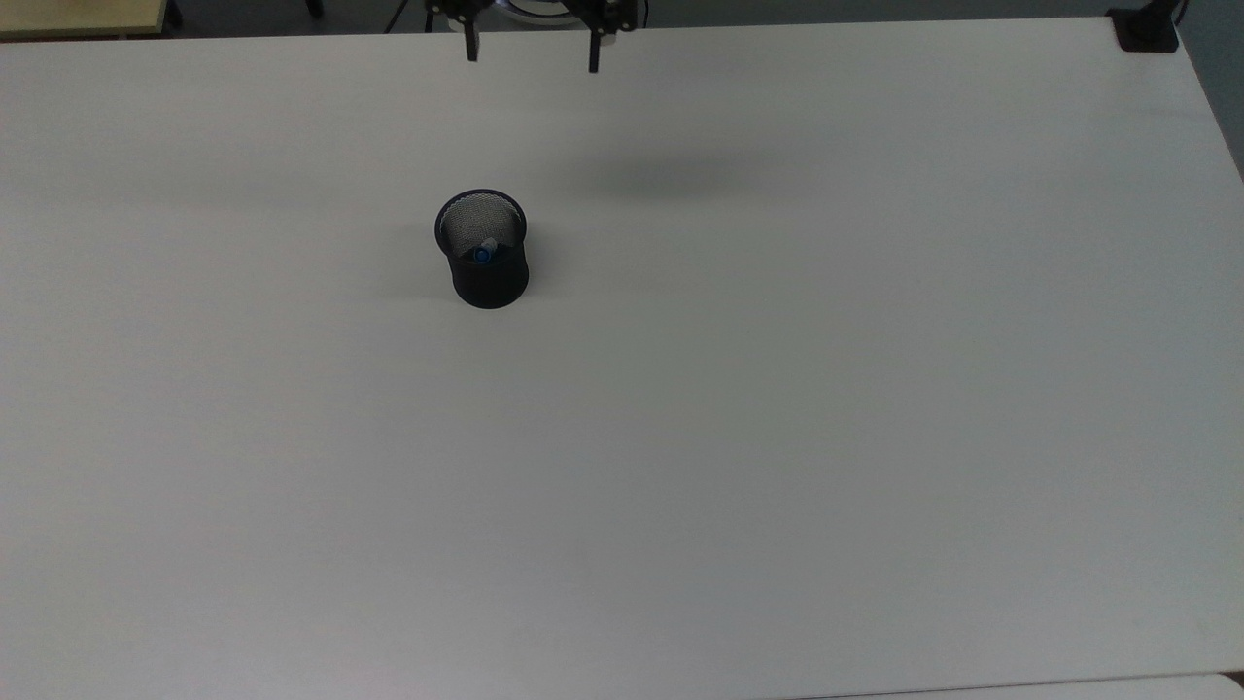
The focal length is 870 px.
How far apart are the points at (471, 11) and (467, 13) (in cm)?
0.4
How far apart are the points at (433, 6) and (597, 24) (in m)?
0.12
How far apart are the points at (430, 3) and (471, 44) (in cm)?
4.6
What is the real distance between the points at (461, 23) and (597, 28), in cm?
10.0
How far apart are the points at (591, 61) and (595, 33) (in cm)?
2.8
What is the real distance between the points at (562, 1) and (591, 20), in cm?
2.8
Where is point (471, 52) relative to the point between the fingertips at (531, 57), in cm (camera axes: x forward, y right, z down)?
-1.7, -4.3, 0.1
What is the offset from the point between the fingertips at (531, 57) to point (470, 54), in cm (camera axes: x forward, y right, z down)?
-1.5, -4.4, 0.3
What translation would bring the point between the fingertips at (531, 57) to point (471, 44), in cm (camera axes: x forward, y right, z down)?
-2.0, -4.2, -0.4
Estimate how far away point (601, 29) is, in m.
0.63
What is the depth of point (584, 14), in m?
0.61
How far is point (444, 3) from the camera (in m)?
0.62
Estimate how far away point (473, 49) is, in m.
0.66
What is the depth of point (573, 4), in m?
0.60
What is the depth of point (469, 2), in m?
0.61
